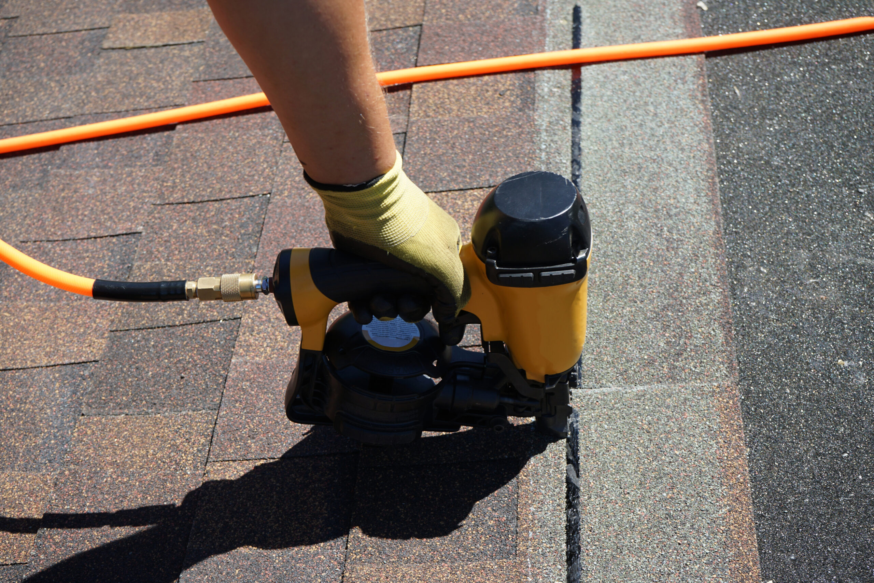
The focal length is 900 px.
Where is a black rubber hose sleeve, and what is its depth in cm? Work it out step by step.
Pixel: (139, 291)
Edges: (92, 290), (184, 291)
Size in the image = sqrt((184 - 92)**2 + (291 - 290)**2) = 92 px
Real size ~ 8.5 cm
Depth = focal length * real size / size in the image = 900 * 8.5 / 92 = 83.2 cm
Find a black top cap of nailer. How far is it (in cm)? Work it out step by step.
Pixel: (533, 232)
Edges: (476, 253), (587, 210)
Size in the image = sqrt((587 - 476)**2 + (253 - 210)**2) = 119 px
Real size ~ 9.9 cm
Depth = focal length * real size / size in the image = 900 * 9.9 / 119 = 74.9 cm
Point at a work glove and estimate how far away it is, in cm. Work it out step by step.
Pixel: (398, 242)
Edges: (304, 174), (456, 314)
Size in the image = sqrt((456 - 304)**2 + (314 - 174)**2) = 207 px
Real size ~ 17.2 cm
Depth = focal length * real size / size in the image = 900 * 17.2 / 207 = 74.8 cm
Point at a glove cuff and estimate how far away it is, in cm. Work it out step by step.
Pixel: (377, 209)
Edges: (325, 211), (429, 207)
Size in the image = sqrt((429 - 325)**2 + (211 - 207)**2) = 104 px
Real size ~ 8.5 cm
Depth = focal length * real size / size in the image = 900 * 8.5 / 104 = 73.6 cm
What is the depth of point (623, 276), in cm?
103.6
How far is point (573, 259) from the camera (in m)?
0.75
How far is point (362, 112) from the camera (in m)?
0.66
